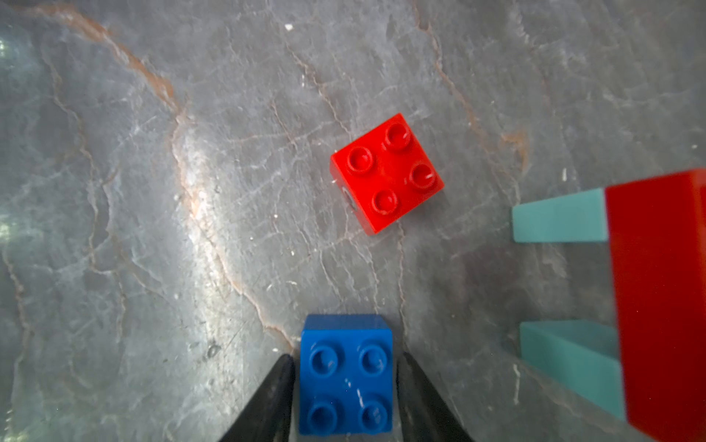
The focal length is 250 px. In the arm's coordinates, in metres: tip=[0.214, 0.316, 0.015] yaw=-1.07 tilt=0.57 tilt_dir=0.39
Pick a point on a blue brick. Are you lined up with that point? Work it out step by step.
Blue brick: at (346, 343)
Going straight down, the gripper lands at: (347, 361)
Gap right in the picture ≈ -0.001 m
Gap up in the picture ≈ 0.011 m
Picture right, in the arm's axes = (cos(yaw), sin(yaw)) = (cos(-1.07), sin(-1.07)) = (0.480, -0.877)
Picture up, in the arm's axes = (-sin(yaw), cos(yaw)) = (0.877, 0.480)
Move = gap right × picture right + gap up × picture up = -0.001 × (0.480, -0.877) + 0.011 × (0.877, 0.480) = (0.009, 0.006) m
New position = tip + move = (0.214, 0.316) + (0.009, 0.006) = (0.223, 0.322) m
Length of the move = √(0.009² + 0.006²) = 0.011 m
Lined up (within 0.02 m)? 0.011 < 0.02, so yes
